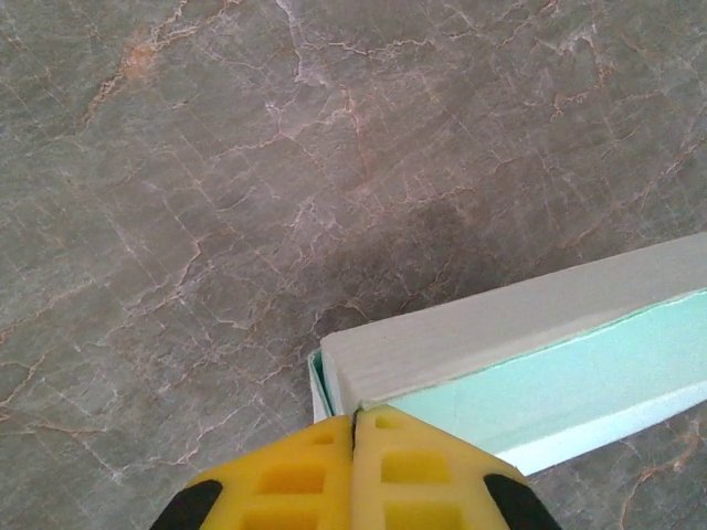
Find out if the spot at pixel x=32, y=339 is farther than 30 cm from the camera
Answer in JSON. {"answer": false}
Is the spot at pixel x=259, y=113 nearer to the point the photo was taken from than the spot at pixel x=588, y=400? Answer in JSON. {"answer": false}
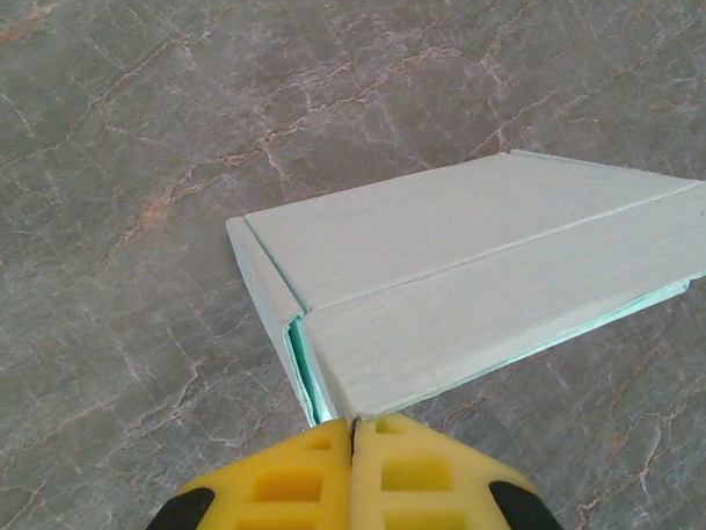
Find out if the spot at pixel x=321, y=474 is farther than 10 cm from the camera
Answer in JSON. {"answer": false}
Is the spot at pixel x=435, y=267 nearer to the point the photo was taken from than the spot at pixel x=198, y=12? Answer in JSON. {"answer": true}
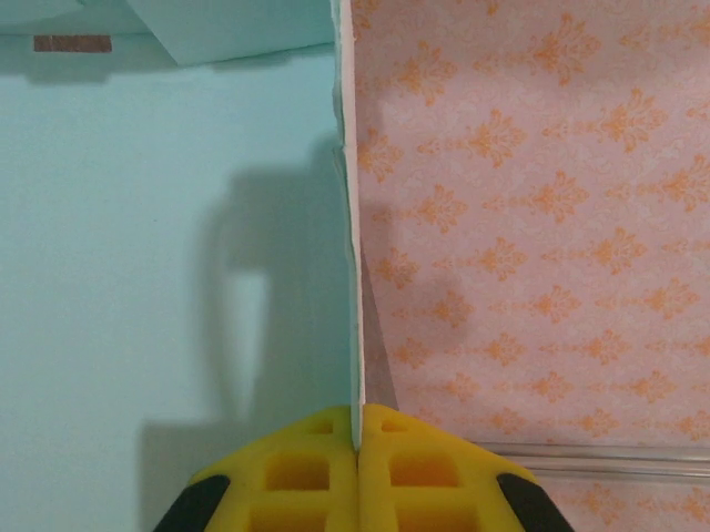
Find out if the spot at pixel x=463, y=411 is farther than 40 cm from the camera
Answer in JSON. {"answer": true}
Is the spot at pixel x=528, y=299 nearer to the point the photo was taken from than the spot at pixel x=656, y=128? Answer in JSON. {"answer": false}
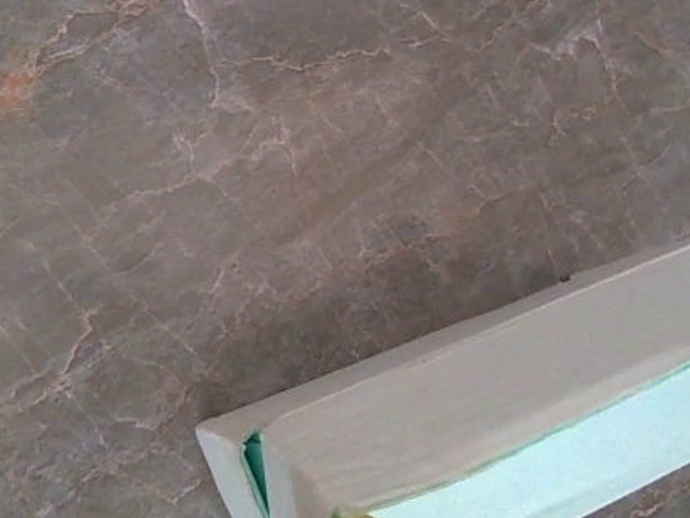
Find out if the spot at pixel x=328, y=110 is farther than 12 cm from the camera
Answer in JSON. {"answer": true}
